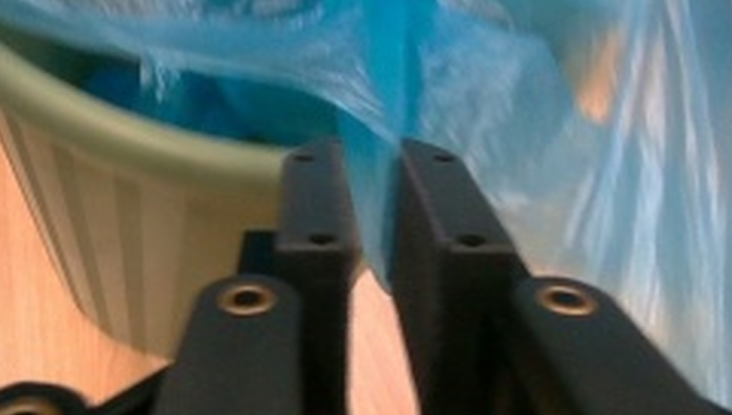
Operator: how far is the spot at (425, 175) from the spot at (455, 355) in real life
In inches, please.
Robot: 1.1
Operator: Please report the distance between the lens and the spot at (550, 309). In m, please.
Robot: 0.073
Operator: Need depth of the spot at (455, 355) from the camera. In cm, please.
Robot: 8.1
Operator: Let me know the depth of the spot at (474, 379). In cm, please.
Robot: 8.2
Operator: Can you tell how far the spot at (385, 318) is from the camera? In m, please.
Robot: 0.354
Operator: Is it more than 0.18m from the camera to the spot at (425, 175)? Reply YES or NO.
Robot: NO
